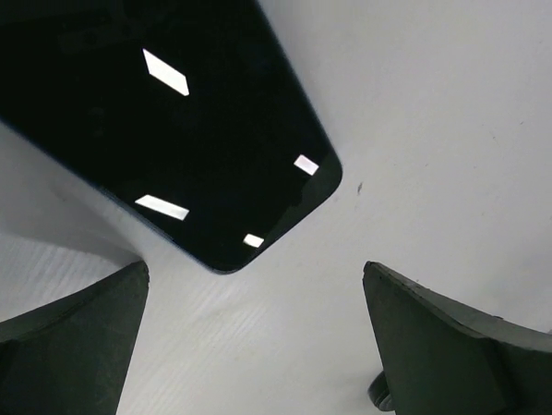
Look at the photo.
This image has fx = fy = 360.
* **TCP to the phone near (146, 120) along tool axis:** 1.2 centimeters
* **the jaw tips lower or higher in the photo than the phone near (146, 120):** lower
